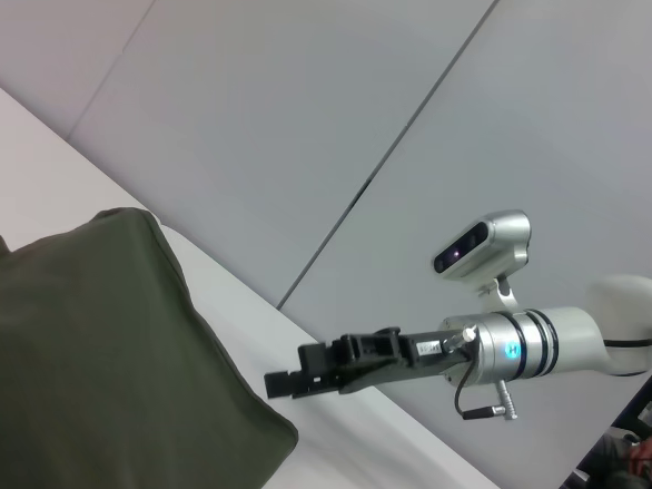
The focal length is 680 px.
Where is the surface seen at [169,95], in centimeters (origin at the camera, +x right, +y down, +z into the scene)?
(-20.7, -19.8, 90.8)

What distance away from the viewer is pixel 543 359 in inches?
22.13

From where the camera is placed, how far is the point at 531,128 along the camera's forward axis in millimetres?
793

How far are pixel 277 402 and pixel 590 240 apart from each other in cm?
41.5

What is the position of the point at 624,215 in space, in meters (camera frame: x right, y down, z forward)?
(0.335, -0.032, 0.767)

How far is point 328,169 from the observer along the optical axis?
0.852m

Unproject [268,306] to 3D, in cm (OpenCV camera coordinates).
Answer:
(-7.1, 7.8, 84.4)

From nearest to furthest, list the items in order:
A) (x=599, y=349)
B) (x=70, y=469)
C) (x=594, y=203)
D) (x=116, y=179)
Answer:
1. (x=70, y=469)
2. (x=599, y=349)
3. (x=594, y=203)
4. (x=116, y=179)

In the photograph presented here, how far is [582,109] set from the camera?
2.556ft

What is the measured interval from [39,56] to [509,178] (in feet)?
2.161

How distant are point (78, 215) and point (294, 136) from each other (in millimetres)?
291

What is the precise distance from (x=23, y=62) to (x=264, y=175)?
0.390 meters

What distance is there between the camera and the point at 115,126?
92.8cm

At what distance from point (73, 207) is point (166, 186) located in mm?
207

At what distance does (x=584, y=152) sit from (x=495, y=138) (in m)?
0.100

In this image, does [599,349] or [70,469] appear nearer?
[70,469]

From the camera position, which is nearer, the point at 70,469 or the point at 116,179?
the point at 70,469

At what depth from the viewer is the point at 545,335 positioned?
566mm

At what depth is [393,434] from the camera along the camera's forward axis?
0.710 meters

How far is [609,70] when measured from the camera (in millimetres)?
772

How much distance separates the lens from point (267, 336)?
0.736 m

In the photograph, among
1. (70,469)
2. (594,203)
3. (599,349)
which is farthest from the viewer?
(594,203)

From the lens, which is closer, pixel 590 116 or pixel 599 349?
pixel 599 349
